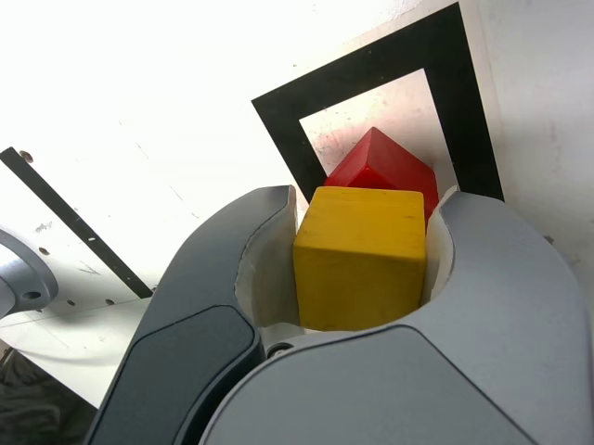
Operator: Camera-to-spot at pixel (298, 248) range? [cm] Digits only.
Robot: 10.7
Operator: Where along the depth axis is the spot at pixel (577, 176), counting from the camera? [cm] Digits only.
Robot: 16.5
Operator: Does the spot at pixel (145, 237) appear closer to the camera than the spot at pixel (173, 54) in this picture? Return a boolean.
Robot: False
Operator: What's the z-distance of the spot at pixel (333, 139) from the camera? [cm] Digits only.
Robot: 18.2
Operator: How far does the camera sit from the spot at pixel (575, 44)? [cm] Digits only.
Robot: 13.6
Operator: Please compute the straight-line distance between the spot at pixel (577, 176) and the spot at pixel (145, 237). [cm] Digits only.
Robot: 26.1
Operator: How far off is the spot at pixel (264, 65) from whoever took this picture? [cm] Digits only.
Robot: 16.7
